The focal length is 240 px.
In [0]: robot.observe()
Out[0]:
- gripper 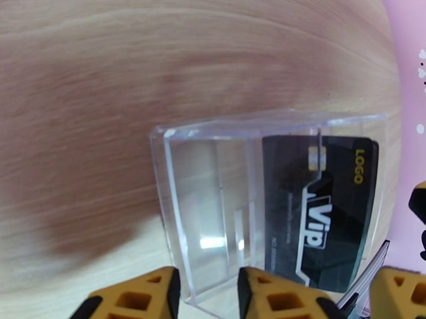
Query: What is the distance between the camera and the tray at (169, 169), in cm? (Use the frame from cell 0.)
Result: 11.1
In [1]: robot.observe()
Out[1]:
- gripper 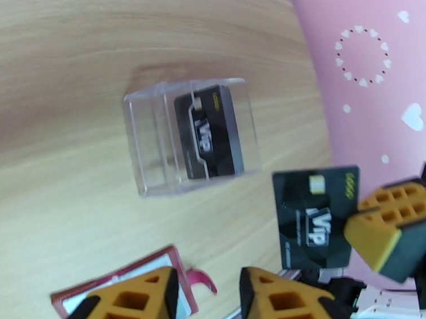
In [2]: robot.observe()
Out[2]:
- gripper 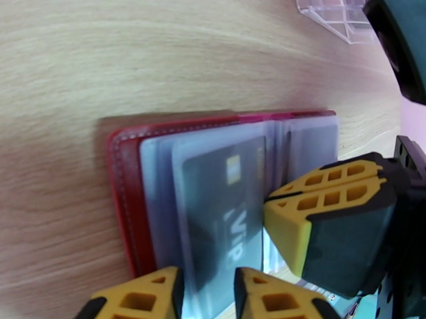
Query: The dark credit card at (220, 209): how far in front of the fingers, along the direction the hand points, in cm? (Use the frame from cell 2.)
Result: 2.1
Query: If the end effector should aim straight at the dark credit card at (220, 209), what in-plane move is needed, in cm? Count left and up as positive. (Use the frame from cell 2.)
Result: (-0.5, 1.9)
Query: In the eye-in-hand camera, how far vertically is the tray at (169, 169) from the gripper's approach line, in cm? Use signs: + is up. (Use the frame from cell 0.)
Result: 2.9
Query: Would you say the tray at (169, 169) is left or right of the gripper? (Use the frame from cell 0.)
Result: left
